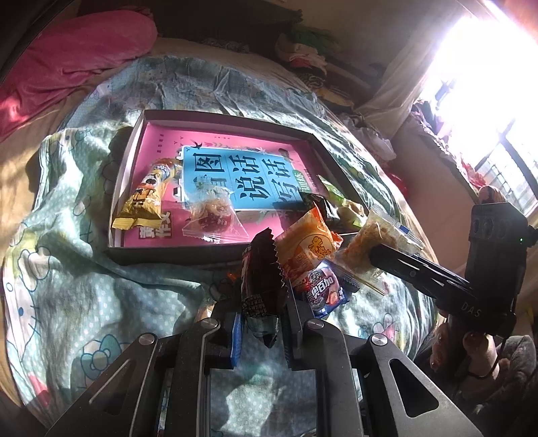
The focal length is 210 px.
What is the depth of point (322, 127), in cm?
54.2
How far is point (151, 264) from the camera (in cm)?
14.5
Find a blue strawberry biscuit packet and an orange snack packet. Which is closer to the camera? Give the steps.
Blue strawberry biscuit packet: at (322, 288), depth: about 19.1 cm
Orange snack packet: at (307, 241), depth: about 16.0 cm
Compare the depths: 16.0 < 19.1
Answer: orange snack packet
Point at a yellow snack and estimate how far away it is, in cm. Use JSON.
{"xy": [141, 210], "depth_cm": 13.5}
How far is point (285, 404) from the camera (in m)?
0.133
